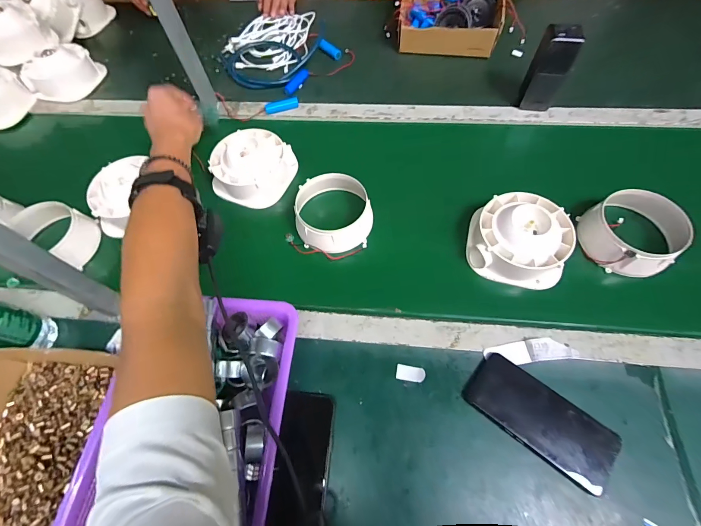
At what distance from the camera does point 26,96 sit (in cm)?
69.8

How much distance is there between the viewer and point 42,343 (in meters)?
0.457

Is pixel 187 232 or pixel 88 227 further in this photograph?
pixel 88 227

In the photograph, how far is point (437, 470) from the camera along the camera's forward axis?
371mm

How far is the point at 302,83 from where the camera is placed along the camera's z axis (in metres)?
0.696

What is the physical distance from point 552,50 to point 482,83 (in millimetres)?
210

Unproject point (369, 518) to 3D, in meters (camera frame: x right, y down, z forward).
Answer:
(0.020, 0.272, 0.349)

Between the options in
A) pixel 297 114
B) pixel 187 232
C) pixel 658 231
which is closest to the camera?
pixel 187 232

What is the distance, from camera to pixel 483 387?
0.402m

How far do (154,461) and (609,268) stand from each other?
0.576 m

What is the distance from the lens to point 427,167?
0.791 meters

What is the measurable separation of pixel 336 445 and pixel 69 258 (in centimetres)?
48.7

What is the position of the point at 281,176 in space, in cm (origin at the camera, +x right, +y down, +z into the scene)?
(-12.2, -15.3, 58.0)

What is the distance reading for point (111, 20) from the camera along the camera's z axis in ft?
2.816

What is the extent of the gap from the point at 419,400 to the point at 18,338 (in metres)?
0.516

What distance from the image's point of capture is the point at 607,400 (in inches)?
15.21

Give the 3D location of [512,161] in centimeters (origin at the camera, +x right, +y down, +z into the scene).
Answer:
(37.9, -23.8, 76.4)

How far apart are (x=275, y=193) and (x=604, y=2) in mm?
1671

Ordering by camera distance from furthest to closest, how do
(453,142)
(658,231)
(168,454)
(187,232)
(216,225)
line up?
(453,142) → (658,231) → (216,225) → (187,232) → (168,454)

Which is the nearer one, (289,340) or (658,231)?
(289,340)

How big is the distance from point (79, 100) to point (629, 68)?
1.845 m

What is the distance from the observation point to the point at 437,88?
73.0cm

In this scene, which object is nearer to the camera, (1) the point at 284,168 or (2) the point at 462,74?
(1) the point at 284,168
